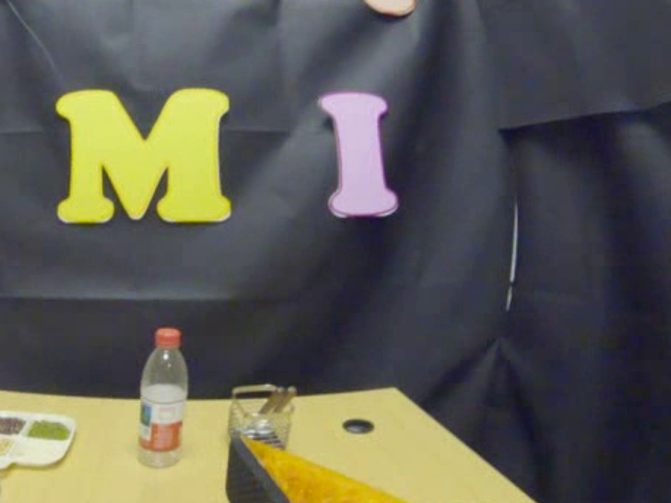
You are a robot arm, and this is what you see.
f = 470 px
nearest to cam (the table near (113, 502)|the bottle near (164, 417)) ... The table
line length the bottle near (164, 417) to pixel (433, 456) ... 433 mm
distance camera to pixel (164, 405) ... 551 mm
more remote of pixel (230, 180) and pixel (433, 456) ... Pixel (230, 180)
